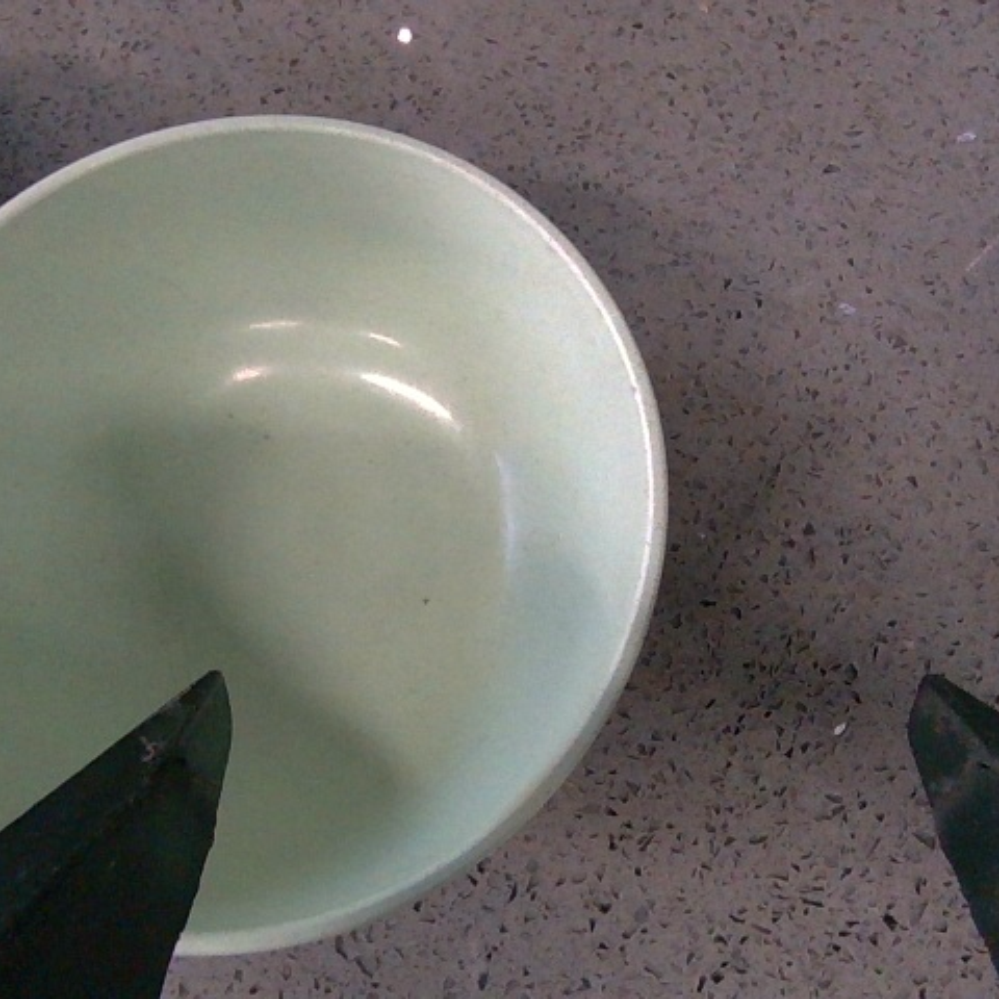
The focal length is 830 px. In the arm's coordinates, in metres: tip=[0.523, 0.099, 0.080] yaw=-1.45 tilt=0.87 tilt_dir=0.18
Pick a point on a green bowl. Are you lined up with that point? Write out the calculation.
Green bowl: pixel (267, 404)
Going straight down, the gripper lands at: (547, 711)
Offset right in the picture ~ -0.060 m
Offset up in the picture ~ 0.070 m
Picture right, in the arm's axes = (cos(yaw), sin(yaw)) = (cos(-1.45), sin(-1.45)) = (0.121, -0.993)
Picture up, in the arm's axes = (-sin(yaw), cos(yaw)) = (0.993, 0.121)
Move = offset right * picture right + offset up * picture up = -0.060 * (0.121, -0.993) + 0.070 * (0.993, 0.121) = (0.062, 0.068) m
Target = tip + move = (0.523, 0.099) + (0.062, 0.068) = (0.585, 0.167) m
Length of the move = sqrt(0.062**2 + 0.068**2) = 0.092 m
Lined up (within 0.02 m)? 0.092 >= 0.02, so no
